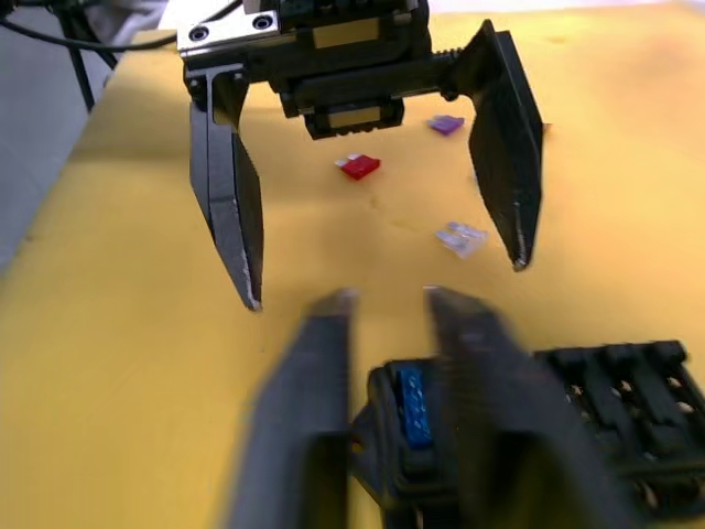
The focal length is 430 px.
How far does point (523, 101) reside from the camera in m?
0.123

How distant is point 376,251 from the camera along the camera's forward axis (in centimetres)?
18.7

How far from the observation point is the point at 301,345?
0.076m

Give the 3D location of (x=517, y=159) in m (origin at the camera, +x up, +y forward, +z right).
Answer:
(0.029, 0.122, 0.048)

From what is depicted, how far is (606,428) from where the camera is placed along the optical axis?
0.386 feet

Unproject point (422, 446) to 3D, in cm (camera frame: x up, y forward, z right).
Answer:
(-4.5, 10.5, 1.8)

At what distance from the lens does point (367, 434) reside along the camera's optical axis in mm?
121

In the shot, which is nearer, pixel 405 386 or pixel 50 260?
pixel 405 386

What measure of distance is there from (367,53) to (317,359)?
0.104 metres

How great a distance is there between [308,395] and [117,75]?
308 mm

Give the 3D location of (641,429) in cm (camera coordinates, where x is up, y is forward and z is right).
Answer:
(-4.6, 11.7, 8.1)

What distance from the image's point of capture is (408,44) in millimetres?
136

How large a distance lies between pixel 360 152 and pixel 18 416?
0.187 m

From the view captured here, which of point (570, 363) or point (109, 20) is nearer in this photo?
point (570, 363)

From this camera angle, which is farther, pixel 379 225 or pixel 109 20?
pixel 109 20

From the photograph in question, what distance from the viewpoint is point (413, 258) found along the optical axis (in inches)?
7.26

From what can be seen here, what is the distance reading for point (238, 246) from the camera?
0.112 metres

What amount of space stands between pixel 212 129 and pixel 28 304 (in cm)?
10.9

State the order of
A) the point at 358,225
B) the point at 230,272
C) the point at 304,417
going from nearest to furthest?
the point at 304,417 → the point at 230,272 → the point at 358,225

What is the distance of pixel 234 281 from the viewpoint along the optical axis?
0.366 feet

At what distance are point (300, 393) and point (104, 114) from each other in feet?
0.861

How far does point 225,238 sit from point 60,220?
0.435 ft

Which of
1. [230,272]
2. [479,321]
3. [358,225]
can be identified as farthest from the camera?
[358,225]
